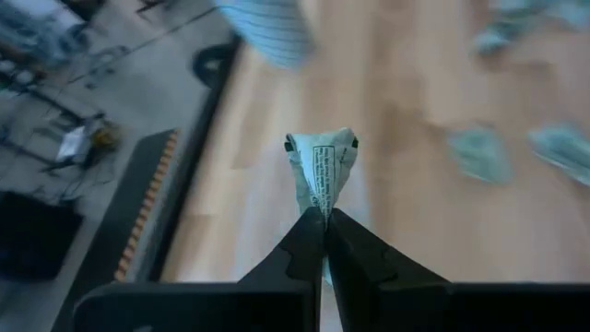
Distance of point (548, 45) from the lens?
0.23 m or so.
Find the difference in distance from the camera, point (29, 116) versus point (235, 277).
Point (29, 116) is farther by 2.56 m.
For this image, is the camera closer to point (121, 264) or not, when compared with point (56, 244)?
Yes
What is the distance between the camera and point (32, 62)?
Looks like 3.11 m.
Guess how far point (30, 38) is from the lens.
It's about 3.12 m away.
